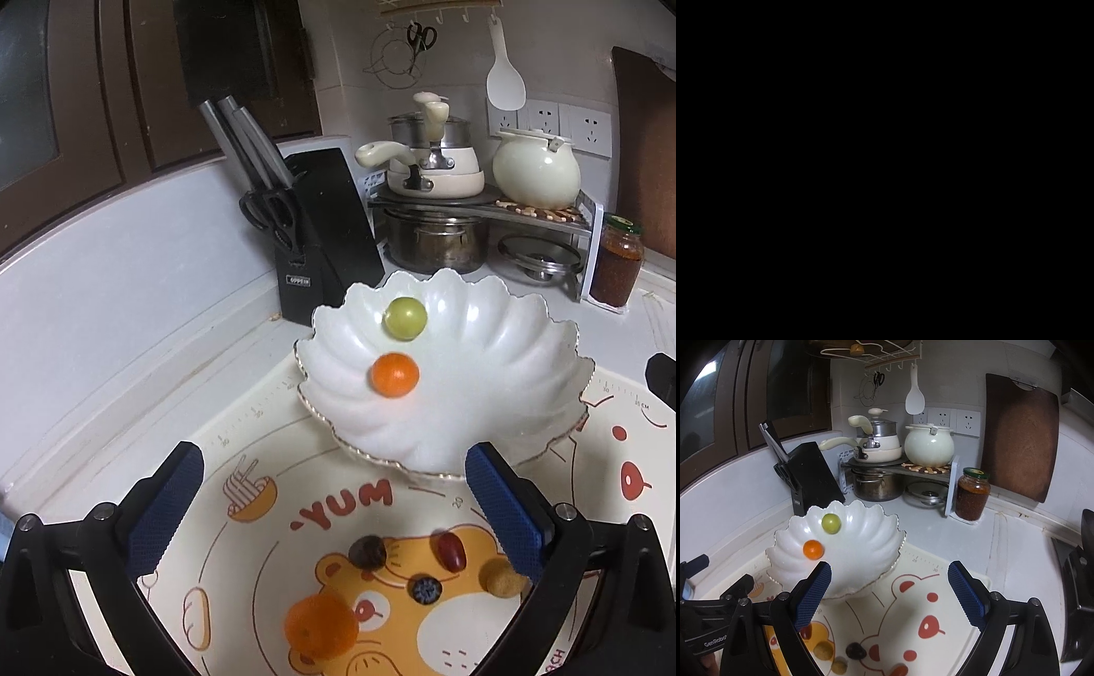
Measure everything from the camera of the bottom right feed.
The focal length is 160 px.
(1) What's the grasp width for the green fruit at x=831, y=523?
Solution: Maybe 5 centimeters.
(2) What's the z-distance of the green fruit at x=831, y=523 from the camera?
Solution: 37 centimeters or so.
(3) What's nearer the camera in this picture, the small orange fruit at x=813, y=549 or the white scalloped bowl at x=868, y=536?
Solution: The nearer one is the small orange fruit.
